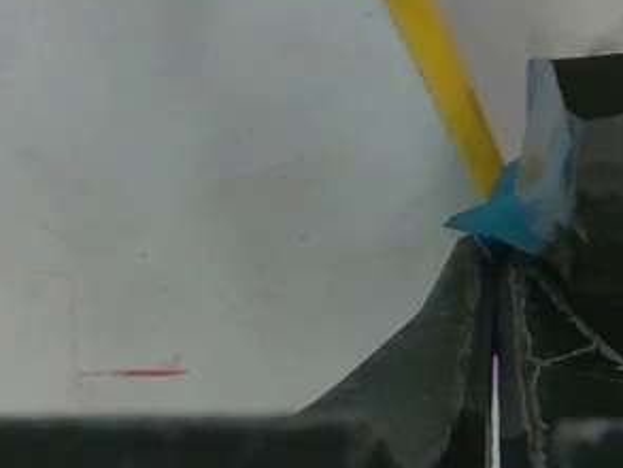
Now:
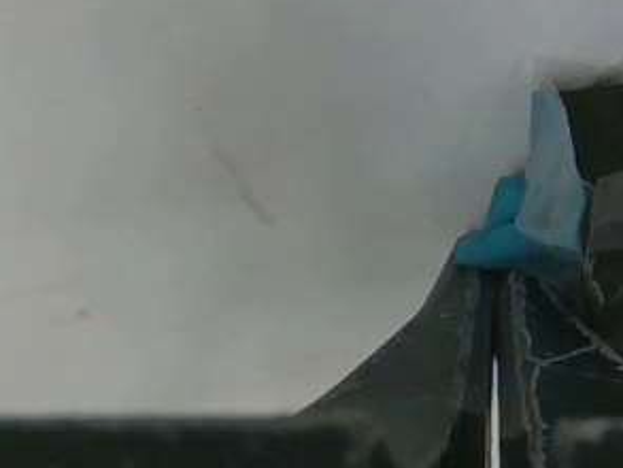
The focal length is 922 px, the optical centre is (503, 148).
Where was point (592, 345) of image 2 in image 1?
on the gripper
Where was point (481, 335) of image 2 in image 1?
on the gripper
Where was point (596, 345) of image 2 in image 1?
on the gripper
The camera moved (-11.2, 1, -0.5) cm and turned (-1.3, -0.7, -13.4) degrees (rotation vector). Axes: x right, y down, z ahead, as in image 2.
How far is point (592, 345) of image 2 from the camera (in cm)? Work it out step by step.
Match in image 1: it moves with the camera, so can't triangulate
Depth by eye ≈ 9.7 cm
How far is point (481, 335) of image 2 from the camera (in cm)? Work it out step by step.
Match in image 1: it moves with the camera, so can't triangulate
Depth by eye ≈ 10.4 cm
